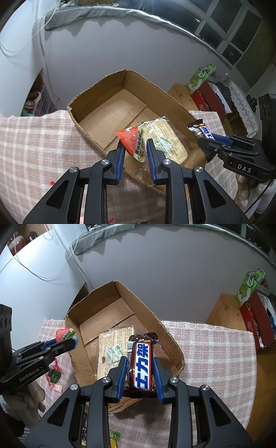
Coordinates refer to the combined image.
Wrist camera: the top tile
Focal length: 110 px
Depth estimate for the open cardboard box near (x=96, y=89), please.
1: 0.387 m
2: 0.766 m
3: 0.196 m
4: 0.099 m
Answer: 3: 0.196 m
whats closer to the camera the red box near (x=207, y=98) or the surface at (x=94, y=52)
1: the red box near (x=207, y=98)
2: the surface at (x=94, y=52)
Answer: 2: the surface at (x=94, y=52)
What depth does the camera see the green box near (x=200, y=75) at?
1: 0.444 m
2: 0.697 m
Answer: 2: 0.697 m
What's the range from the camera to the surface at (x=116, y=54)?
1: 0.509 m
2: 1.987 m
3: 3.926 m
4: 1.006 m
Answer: 1: 0.509 m
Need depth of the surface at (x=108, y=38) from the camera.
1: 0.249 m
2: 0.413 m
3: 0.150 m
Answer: 2: 0.413 m
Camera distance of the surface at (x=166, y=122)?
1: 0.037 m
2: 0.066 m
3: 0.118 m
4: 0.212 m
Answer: 4: 0.212 m
